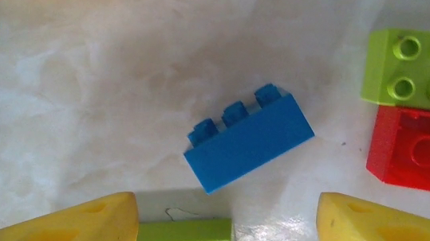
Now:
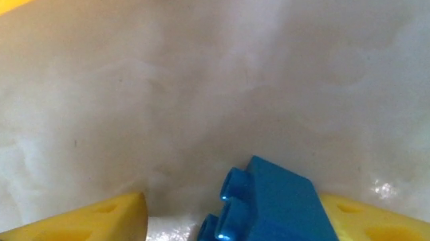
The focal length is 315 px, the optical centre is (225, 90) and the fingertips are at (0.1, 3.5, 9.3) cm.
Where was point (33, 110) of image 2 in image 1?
[100, 23]
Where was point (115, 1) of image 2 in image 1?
out of view
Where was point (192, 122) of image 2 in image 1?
[197, 36]
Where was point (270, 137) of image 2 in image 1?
[243, 49]
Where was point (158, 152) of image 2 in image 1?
[174, 54]
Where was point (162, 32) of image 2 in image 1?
out of view
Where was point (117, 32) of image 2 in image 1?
out of view
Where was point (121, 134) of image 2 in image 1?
[152, 41]
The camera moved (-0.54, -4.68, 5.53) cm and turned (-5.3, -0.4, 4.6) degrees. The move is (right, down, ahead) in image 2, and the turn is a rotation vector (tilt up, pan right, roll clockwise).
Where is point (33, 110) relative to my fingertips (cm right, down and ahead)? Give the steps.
Same point in image 1: (100, 23)
Lens distortion: small
With the camera's turn undone = (100, 23) rotated by (5.3, 0.4, -4.6) degrees = (93, 3)
Disparity in y = 3 - 110 = -107 px
Pixels from centre = 3 - 90 = -87 px
Depth = (focal length * move down - pixels from centre * move ahead) / disparity = (315 * (-4.68) - (-87) * 5.53) / (-107) = (-1474.2 - (-481.11)) / (-107) = -993.09 / (-107) = 9.3 cm
Right of the camera = (x - centre x) * depth / focal length = (33 - 225) * 9.3 / 315 = -5.7 cm
Down from the camera = (y - centre y) * depth / focal length = (110 - 90) * 9.3 / 315 = 0.6 cm
From the fingertips = (right, down, depth) - fingertips = (-5.7, 0.6, 9.3) - (0.1, 3.5, 9.3) = (-5.8, -2.9, 0.0) cm
Between the fingers? no
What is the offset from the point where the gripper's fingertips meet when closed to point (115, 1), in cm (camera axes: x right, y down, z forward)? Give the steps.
Same point in image 1: out of view, so can't triangulate
Depth by eye: about 8.5 cm
Right of the camera = (x - centre x) * depth / focal length = (115 - 225) * 8.5 / 315 = -3.0 cm
Down from the camera = (y - centre y) * depth / focal length = (1 - 90) * 8.5 / 315 = -2.4 cm
From the fingertips = (right, down, depth) - fingertips = (-3.0, -2.4, 8.5) - (0.1, 3.5, 9.3) = (-3.1, -5.9, -0.8) cm
Between the fingers? no
